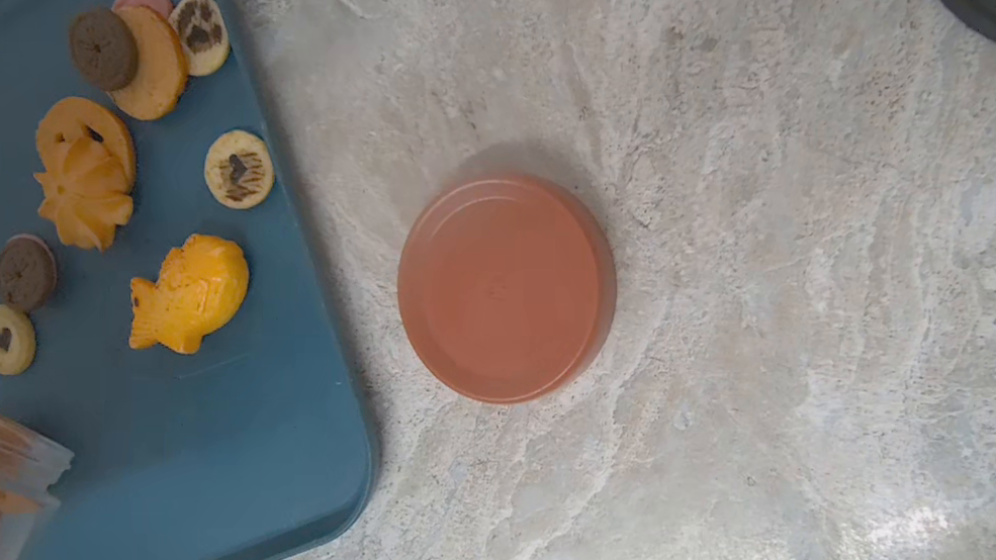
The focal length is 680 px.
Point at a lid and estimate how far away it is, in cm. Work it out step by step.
Location: (507, 281)
Edges: (399, 308), (613, 269)
Size in the image = √((613 − 399)² + (308 − 269)²) = 218 px
True size ≈ 8.5 cm
Depth = focal length × true size ÷ size in the image = 680 × 8.5 ÷ 218 = 26.5 cm
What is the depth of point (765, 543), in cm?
25.9
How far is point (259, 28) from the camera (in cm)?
29.1
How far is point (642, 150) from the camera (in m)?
0.260
